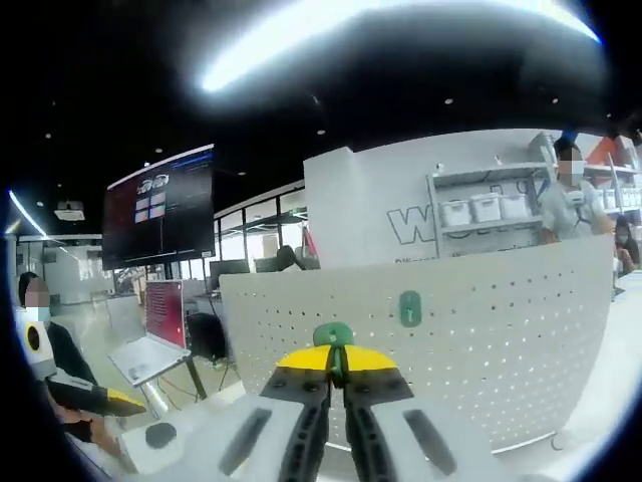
Query: Find the depth of the spot at (259, 311). Roughly is fine. Write numbers in words.
Result: Thirty-four centimetres
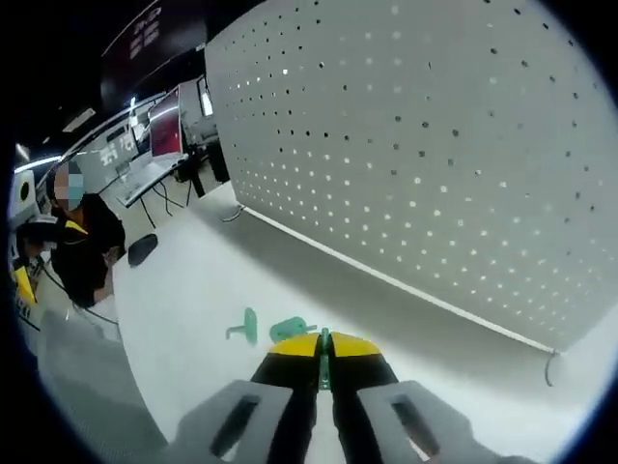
Query: Find the depth of the spot at (401, 302). Roughly is fine. Write numbers in words.
Result: Twenty-four centimetres
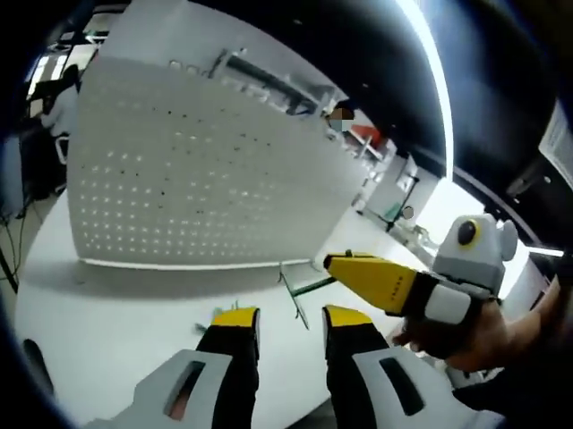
Query: Find the depth of the spot at (374, 188). Roughly is fine. Write numbers in words.
Result: Four hundred eighty-one centimetres
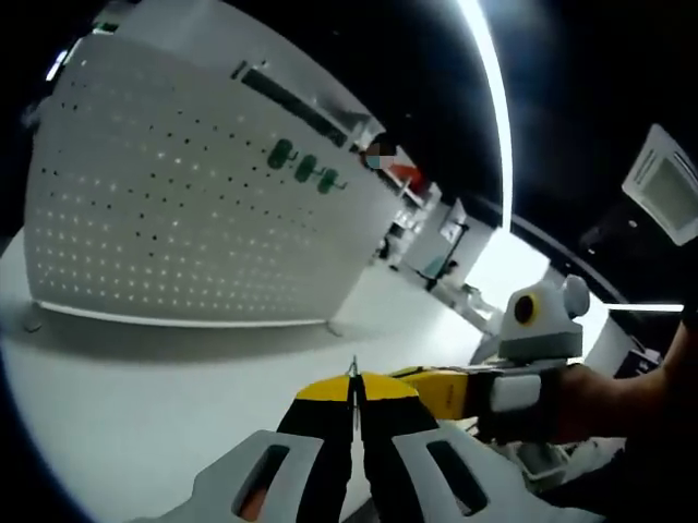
Query: Find the depth of the spot at (193, 227). Roughly is fine. Write numbers in words.
Result: Twenty-five centimetres
